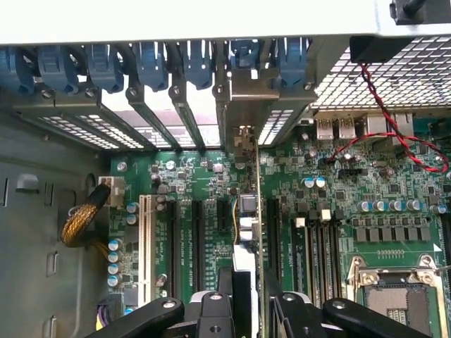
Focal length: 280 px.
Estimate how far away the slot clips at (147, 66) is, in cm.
12.0
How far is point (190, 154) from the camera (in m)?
0.24
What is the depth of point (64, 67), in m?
0.12
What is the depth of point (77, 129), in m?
0.17
